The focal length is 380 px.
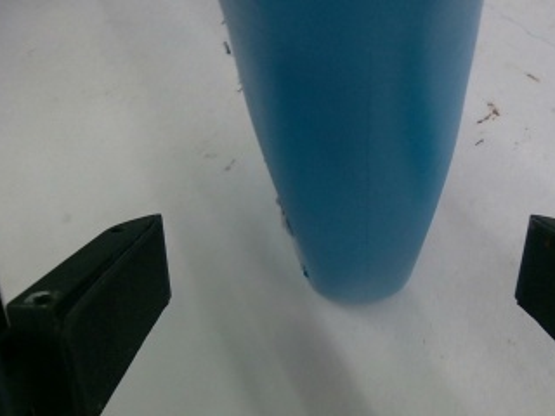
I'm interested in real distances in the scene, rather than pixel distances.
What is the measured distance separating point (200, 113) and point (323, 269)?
0.129 m

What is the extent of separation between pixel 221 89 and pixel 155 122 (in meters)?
0.042

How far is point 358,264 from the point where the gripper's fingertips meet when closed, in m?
0.015

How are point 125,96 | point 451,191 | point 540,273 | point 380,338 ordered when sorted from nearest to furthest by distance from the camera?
point 540,273 → point 380,338 → point 451,191 → point 125,96

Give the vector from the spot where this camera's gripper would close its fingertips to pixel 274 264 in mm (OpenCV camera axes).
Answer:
(-18, 18, 55)

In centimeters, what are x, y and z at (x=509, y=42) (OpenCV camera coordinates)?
(12.7, -9.1, 19.6)

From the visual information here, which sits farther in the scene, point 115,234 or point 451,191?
point 451,191

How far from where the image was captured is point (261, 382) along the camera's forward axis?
146mm

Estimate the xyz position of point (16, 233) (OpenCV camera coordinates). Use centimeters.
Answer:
(-13.2, 1.3, 20.1)

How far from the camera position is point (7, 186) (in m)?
0.217

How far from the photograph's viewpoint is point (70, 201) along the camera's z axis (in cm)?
20.4

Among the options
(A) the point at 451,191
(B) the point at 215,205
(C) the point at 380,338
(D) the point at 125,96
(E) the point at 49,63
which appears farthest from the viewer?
(E) the point at 49,63

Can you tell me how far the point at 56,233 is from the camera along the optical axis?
0.196 metres

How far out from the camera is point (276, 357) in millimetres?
149

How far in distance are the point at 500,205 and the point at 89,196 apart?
0.200 meters

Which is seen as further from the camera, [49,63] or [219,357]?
[49,63]

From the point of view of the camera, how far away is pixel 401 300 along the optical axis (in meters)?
0.149

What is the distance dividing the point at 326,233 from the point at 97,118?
0.591 feet

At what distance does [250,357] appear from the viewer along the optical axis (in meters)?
0.151

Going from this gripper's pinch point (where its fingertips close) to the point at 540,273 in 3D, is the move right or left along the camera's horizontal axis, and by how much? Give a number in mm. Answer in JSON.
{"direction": "right", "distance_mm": 44}

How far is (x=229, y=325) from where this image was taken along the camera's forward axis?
0.158m

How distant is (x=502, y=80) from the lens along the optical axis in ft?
0.610

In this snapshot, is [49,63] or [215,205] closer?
[215,205]

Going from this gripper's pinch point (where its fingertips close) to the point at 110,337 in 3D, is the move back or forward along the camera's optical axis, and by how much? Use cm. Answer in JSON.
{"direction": "back", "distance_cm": 3.9}

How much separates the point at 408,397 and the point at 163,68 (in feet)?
0.723

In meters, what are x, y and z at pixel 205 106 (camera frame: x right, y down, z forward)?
(-0.040, -0.057, 0.216)

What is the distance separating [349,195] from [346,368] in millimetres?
82
